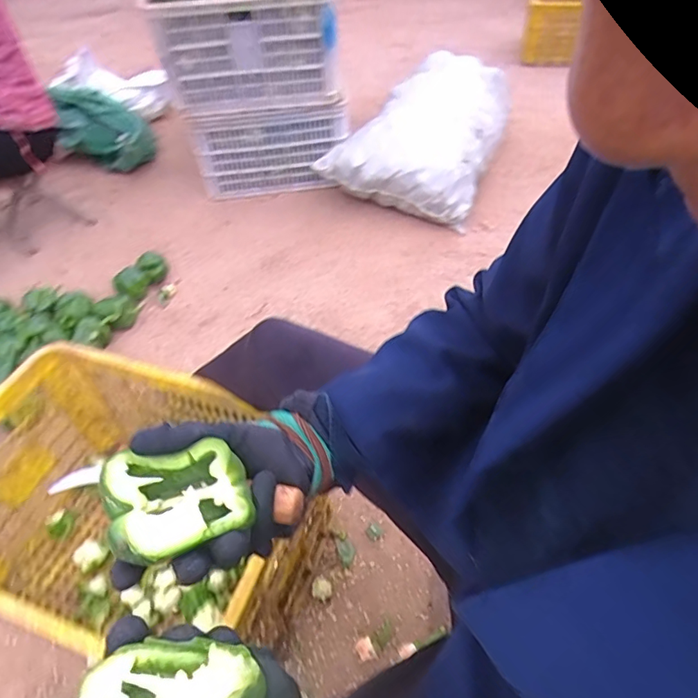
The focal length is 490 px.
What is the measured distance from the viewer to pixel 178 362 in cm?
114.0

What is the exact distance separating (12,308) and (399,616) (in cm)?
114.5

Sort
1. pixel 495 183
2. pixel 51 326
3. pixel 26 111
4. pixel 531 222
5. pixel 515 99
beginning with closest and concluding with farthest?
1. pixel 531 222
2. pixel 51 326
3. pixel 26 111
4. pixel 495 183
5. pixel 515 99

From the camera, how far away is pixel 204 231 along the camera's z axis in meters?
1.558

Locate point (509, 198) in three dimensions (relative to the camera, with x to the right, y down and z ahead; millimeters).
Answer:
(538, -506, 1643)

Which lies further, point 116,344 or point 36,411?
point 116,344

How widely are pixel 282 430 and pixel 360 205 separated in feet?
4.370

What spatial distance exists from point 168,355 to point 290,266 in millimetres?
433

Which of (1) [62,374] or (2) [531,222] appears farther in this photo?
(1) [62,374]

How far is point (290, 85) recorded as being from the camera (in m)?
1.435

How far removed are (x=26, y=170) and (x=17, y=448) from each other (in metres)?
1.167

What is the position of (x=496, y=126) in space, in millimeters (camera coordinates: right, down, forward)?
(496, -749, 1645)

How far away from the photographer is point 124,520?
31.5cm

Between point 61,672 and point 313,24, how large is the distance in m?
1.515

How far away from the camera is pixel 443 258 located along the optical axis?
138.9cm

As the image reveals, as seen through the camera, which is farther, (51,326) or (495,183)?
(495,183)

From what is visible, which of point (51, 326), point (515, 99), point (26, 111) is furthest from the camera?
point (515, 99)

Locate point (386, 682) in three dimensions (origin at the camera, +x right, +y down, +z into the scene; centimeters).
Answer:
(3.2, 28.0, 41.2)

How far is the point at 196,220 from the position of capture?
63.10 inches

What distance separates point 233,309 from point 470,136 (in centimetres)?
88.1

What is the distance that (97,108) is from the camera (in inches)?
78.07

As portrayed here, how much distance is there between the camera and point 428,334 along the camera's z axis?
431 mm

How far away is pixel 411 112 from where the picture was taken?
155.2 centimetres
